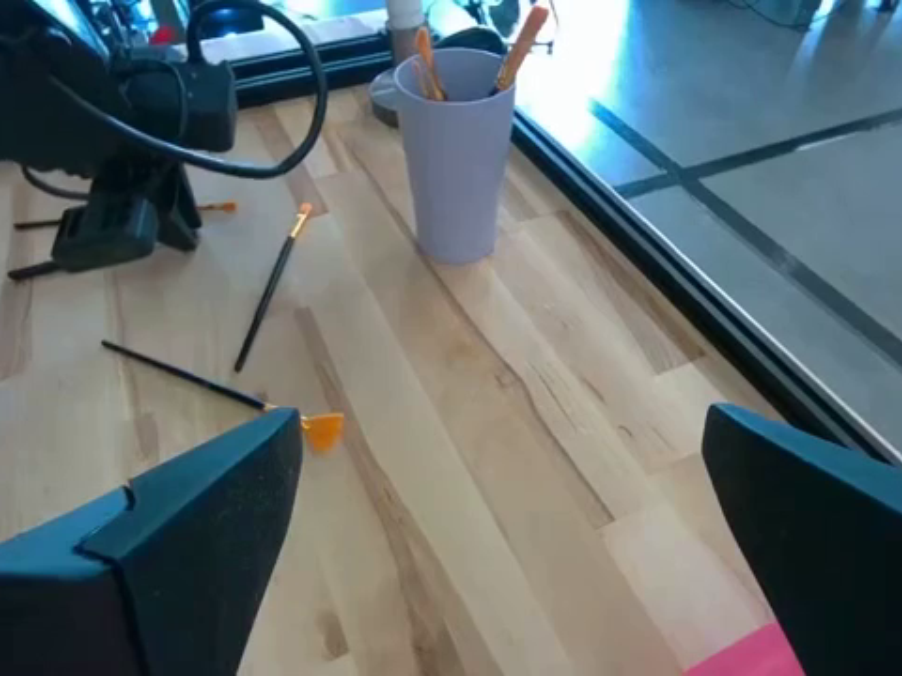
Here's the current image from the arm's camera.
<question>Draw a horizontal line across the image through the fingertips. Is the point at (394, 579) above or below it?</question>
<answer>below</answer>
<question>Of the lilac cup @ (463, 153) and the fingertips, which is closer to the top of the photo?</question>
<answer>the lilac cup @ (463, 153)</answer>
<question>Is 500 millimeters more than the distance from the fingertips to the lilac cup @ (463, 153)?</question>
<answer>yep</answer>
